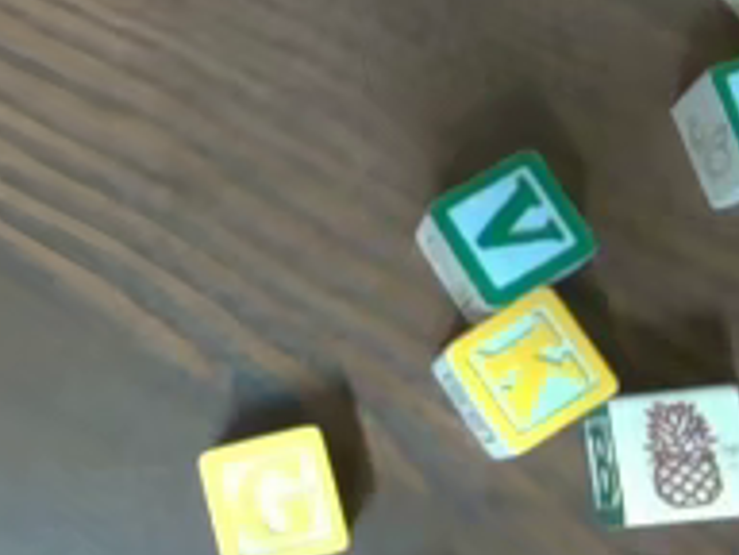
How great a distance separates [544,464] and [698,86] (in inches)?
3.99

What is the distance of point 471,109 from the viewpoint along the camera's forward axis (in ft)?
1.144

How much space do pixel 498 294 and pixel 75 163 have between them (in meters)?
0.120

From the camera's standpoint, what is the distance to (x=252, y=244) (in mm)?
338

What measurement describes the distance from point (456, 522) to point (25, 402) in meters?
0.117

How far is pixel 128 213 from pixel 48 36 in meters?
0.057

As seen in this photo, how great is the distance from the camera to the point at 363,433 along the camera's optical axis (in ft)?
1.085

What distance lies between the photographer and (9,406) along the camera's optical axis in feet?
1.067

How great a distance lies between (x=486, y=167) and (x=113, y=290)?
0.105 metres

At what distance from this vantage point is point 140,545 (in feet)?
1.055

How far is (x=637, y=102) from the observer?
352mm

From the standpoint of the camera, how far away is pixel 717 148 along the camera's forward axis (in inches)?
13.09

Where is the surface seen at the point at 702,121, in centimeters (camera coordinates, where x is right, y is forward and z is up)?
(8.1, 33.7, 3.9)

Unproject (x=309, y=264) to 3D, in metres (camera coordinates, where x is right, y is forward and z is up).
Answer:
(-0.017, 0.338, 0.004)

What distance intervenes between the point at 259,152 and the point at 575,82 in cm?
8.6

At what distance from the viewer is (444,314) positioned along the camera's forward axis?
33.8 cm

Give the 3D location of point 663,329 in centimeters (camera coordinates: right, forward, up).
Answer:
(7.3, 34.1, -1.4)

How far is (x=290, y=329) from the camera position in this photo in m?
0.334
